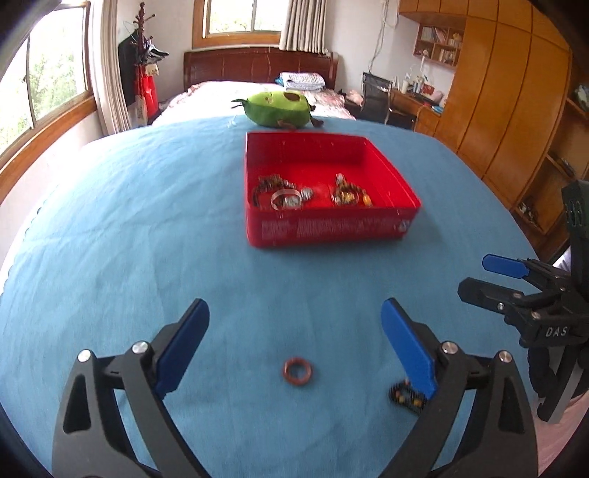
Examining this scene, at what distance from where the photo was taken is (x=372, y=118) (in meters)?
2.108

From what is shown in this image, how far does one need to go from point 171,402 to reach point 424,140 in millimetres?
1008

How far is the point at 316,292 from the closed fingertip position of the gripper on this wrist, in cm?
13.8

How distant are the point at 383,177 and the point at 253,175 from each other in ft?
0.809

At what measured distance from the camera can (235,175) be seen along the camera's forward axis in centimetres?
39.9

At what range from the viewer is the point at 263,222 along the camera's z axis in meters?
0.263

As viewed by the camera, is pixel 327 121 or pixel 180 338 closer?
pixel 180 338

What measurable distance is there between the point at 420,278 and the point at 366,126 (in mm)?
593

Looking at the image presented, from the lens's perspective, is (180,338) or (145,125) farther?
(145,125)

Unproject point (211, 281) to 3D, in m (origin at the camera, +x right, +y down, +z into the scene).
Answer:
(-0.101, 0.047, 0.256)

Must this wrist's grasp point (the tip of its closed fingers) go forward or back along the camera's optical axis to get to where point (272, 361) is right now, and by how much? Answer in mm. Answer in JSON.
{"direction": "forward", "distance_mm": 75}

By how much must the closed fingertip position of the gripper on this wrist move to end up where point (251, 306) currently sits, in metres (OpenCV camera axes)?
(-0.048, 0.037, 0.113)

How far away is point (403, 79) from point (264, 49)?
74.57 inches

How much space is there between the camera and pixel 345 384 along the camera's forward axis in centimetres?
19.5

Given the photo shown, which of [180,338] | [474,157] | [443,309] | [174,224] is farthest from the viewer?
[474,157]

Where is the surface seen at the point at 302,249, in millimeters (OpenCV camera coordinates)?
(10, 10, 304)

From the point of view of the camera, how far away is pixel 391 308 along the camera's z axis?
0.335 feet

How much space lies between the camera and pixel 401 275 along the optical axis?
29.3 cm

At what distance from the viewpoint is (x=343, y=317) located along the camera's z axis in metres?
0.246

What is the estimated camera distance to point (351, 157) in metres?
0.462

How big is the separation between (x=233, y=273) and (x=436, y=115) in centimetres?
243.1

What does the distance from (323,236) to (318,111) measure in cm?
185.1

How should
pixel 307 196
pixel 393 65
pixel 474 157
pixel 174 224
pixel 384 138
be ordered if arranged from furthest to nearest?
pixel 393 65, pixel 474 157, pixel 384 138, pixel 307 196, pixel 174 224

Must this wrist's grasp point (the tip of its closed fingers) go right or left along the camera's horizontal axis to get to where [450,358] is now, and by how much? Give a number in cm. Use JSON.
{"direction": "right", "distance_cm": 5.7}

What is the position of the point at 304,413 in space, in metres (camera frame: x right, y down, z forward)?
(0.009, 0.166, 0.173)

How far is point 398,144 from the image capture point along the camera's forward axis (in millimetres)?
611

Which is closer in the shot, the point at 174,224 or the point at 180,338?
the point at 180,338
